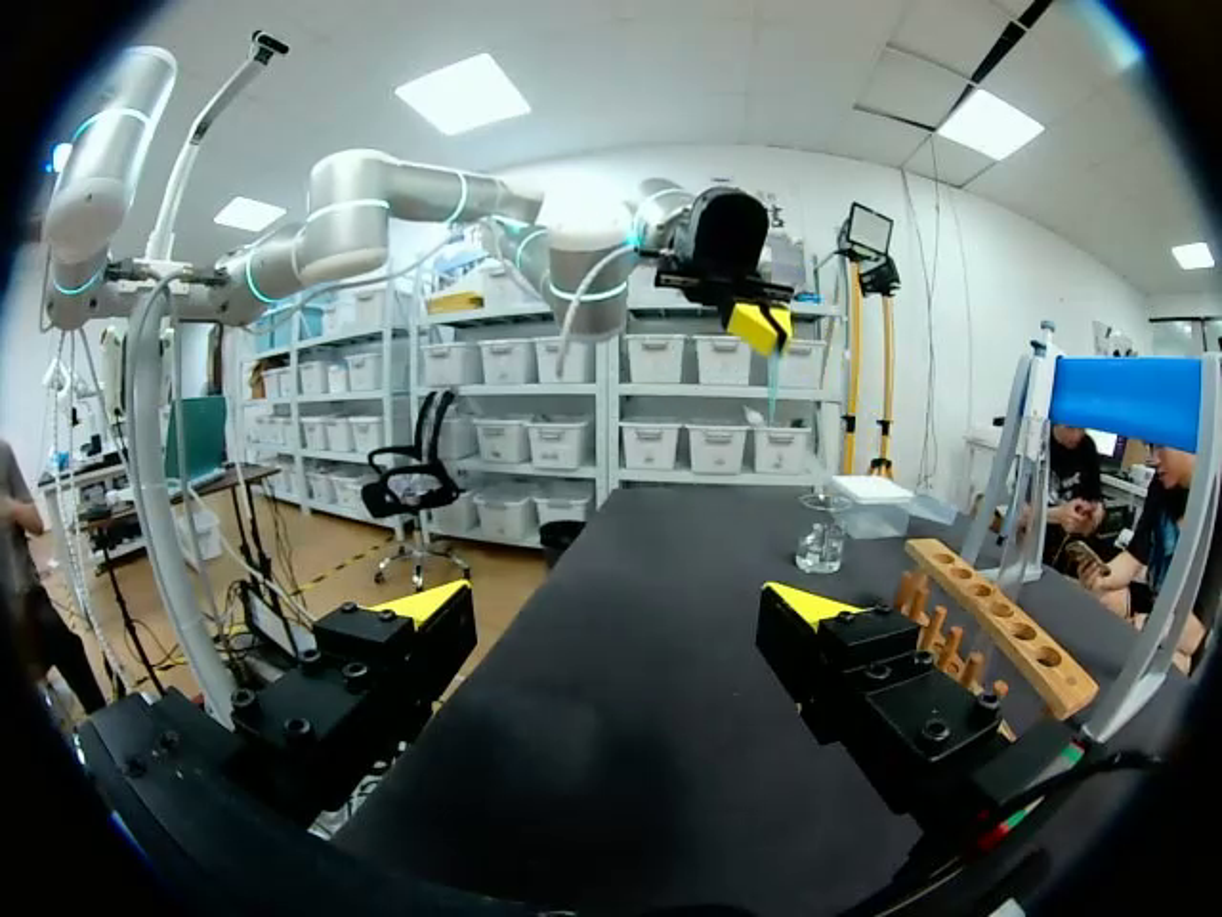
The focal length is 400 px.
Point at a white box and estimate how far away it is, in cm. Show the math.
Pixel: (722, 358)
Opposite edges: (697, 360), (749, 360)
Apparent size = 749 - 697 = 52 px
Actual size: about 24.7 cm
Depth = focal length * actual size / apparent size = 400 * 24.7 / 52 = 190.0 cm
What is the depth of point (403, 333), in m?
2.31
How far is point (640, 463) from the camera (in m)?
1.97
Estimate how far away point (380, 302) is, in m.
2.10
